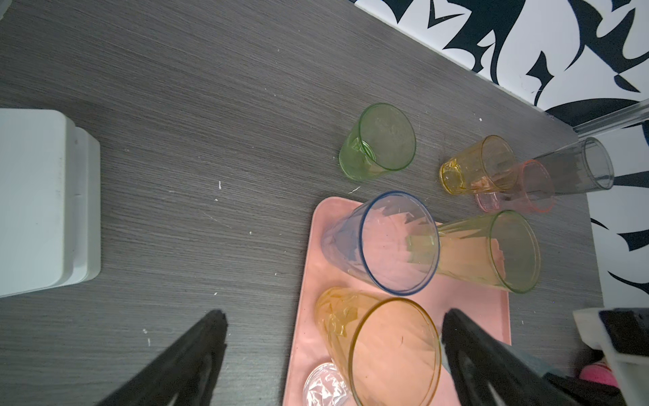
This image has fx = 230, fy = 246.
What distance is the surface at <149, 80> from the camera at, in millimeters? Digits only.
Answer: 277
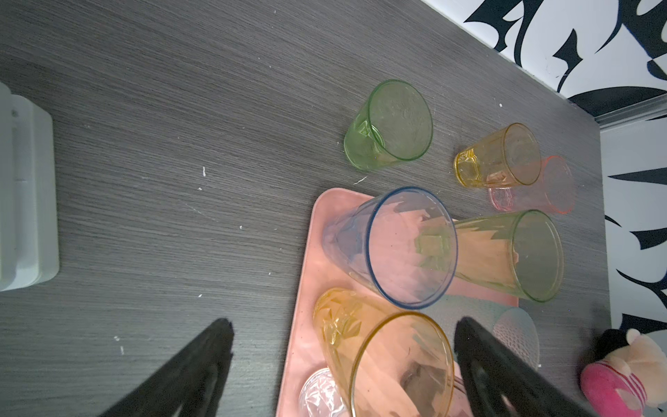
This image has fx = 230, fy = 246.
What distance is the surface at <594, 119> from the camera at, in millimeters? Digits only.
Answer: 659
